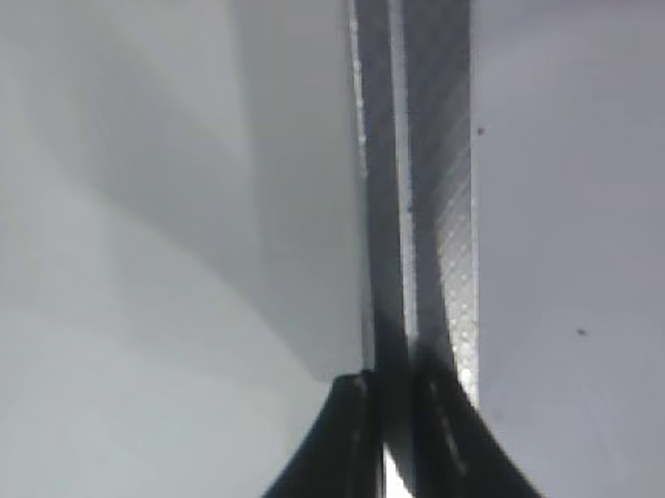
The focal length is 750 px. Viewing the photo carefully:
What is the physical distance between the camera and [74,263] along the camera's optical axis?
0.461 feet

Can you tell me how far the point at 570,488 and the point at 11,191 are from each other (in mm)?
123

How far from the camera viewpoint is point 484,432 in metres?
0.097

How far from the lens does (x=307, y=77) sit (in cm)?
12.9

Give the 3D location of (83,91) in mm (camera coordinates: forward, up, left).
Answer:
(130, 26, 41)

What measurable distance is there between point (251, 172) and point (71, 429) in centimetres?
6.3

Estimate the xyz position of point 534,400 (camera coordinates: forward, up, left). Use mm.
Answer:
(146, -30, -39)

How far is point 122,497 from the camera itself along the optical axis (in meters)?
0.159

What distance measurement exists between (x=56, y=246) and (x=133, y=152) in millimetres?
23

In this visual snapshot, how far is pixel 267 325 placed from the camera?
147 mm

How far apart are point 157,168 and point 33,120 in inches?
0.84

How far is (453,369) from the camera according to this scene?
0.425 feet

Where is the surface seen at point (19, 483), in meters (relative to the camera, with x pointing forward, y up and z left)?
(0.157, -0.046, 0.062)

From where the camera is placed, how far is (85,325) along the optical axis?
145 mm

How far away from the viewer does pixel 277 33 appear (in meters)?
0.127

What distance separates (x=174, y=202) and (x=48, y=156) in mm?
22

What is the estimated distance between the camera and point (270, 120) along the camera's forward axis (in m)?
0.132

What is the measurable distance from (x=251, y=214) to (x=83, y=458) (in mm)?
61
